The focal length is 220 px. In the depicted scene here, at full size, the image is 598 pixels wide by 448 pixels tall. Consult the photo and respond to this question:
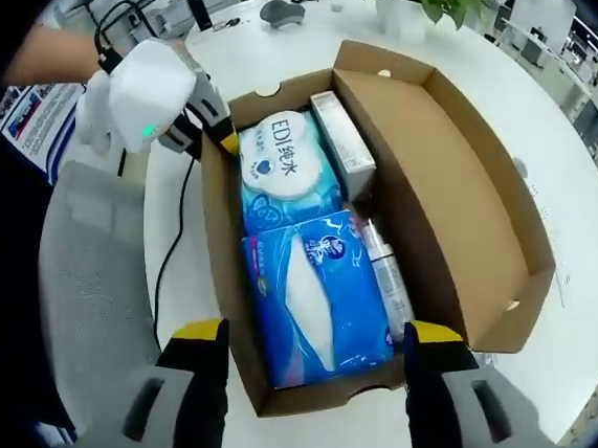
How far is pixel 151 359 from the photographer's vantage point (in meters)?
0.21

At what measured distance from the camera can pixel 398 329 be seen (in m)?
0.16

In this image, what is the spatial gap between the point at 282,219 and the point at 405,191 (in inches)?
4.09

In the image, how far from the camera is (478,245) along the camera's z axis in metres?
0.13

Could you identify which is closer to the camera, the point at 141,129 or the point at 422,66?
the point at 141,129

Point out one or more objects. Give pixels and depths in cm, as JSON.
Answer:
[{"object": "open shoe box", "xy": [482, 231], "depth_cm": 14.1}, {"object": "blue tissue pack", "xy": [314, 293], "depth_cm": 15.6}]

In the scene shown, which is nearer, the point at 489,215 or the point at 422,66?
the point at 489,215

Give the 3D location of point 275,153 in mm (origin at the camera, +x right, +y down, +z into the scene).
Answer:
(-22, -67, 201)

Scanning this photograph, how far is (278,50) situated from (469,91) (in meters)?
0.42

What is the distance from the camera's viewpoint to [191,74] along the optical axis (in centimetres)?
11.8

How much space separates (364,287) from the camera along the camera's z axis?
0.16m

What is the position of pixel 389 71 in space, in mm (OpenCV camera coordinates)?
(110, -192, 211)

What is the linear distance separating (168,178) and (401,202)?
0.33 m

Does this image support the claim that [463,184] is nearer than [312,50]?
Yes

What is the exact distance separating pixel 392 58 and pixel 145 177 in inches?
16.57

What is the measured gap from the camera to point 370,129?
0.560 ft

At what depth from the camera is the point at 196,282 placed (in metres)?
0.24

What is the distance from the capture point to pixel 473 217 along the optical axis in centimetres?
14.5
